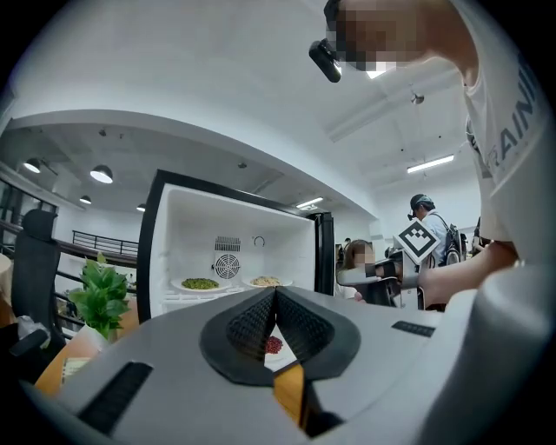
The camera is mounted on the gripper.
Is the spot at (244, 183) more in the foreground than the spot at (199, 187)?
No
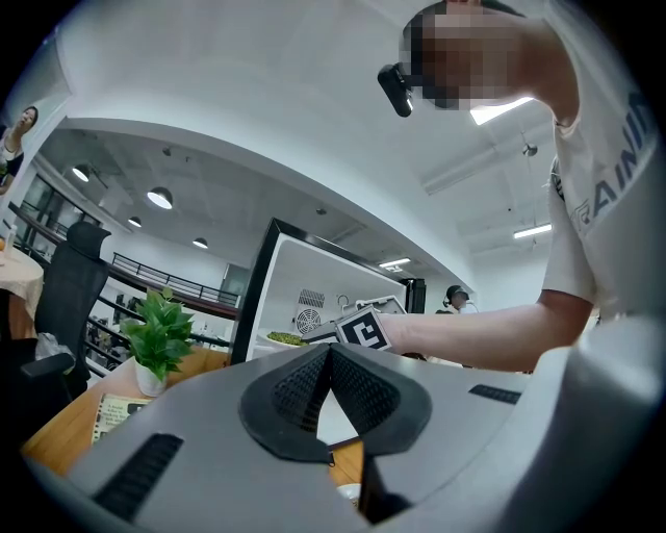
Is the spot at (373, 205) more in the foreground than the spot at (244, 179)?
Yes
